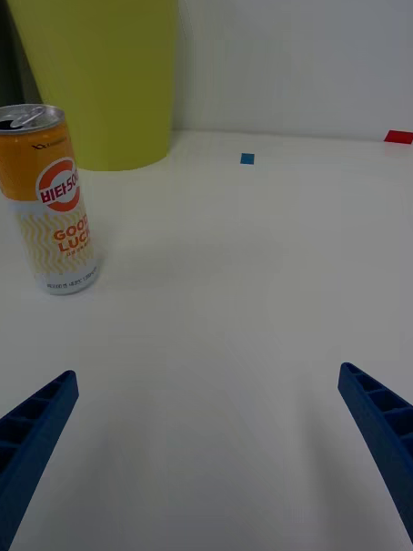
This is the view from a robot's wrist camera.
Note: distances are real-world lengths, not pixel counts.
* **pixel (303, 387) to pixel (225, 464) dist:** 71 millimeters
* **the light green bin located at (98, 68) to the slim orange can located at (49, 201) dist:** 230 millimeters
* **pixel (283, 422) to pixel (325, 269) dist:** 158 millimeters
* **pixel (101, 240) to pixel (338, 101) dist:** 437 millimeters
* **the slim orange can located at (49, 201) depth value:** 233 millimeters
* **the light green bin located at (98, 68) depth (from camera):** 382 millimeters
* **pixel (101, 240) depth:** 346 millimeters
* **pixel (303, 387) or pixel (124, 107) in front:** pixel (303, 387)
